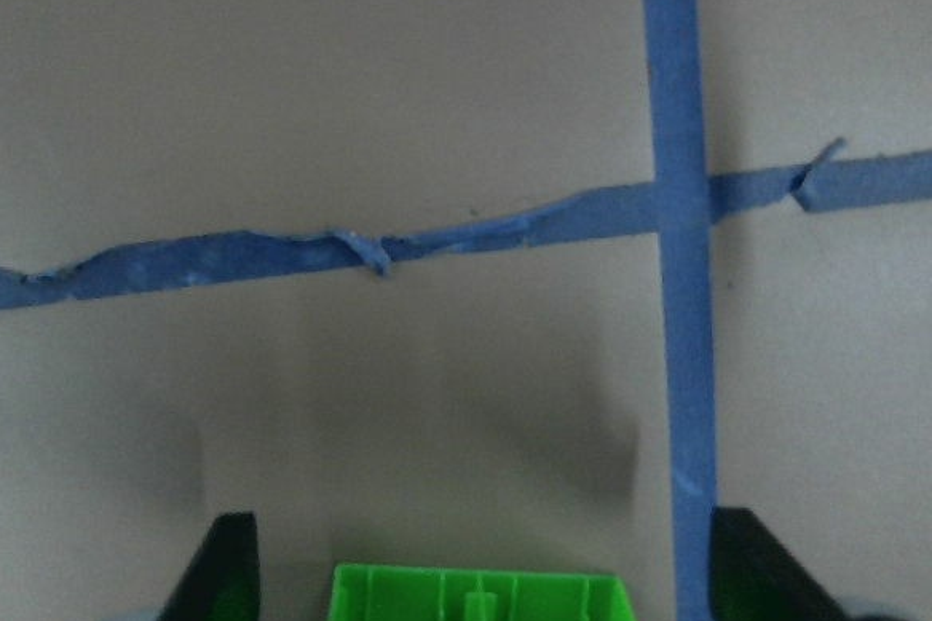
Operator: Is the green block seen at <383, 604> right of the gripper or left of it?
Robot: Left
